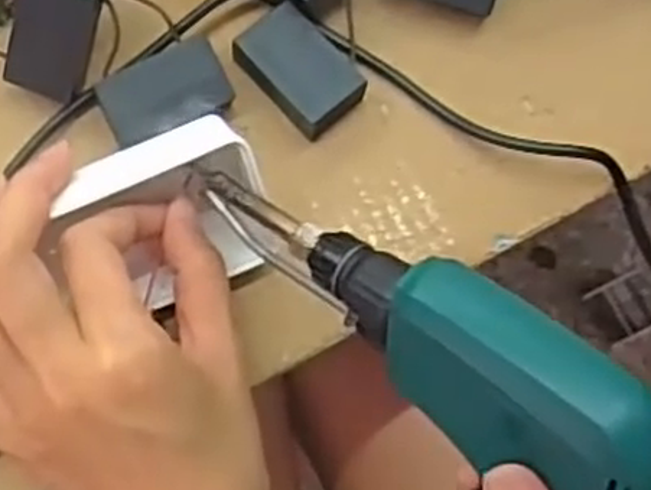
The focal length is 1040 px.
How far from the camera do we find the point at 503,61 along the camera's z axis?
16.65 inches

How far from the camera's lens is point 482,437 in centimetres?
30.9

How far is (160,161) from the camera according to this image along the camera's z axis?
350mm

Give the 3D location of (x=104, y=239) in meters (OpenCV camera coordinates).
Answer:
(-0.072, -0.002, 0.335)

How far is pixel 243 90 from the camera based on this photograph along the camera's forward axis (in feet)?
1.352

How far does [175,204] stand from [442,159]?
110mm

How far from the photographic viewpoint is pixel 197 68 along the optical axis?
396mm

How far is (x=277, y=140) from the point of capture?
0.411 meters

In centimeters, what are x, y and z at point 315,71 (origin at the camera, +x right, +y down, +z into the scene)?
(-0.4, -6.7, 40.1)

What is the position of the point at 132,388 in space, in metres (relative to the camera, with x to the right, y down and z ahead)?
(-0.059, 0.043, 0.317)

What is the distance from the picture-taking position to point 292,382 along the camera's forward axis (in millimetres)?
551

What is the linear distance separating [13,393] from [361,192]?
0.154 m

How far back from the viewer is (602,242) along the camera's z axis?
117.2 cm

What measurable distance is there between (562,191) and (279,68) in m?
0.119

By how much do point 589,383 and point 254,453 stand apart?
4.67 inches

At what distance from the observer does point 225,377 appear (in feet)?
1.160

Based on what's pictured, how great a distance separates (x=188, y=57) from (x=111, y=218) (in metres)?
0.084

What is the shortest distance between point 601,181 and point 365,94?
0.096m
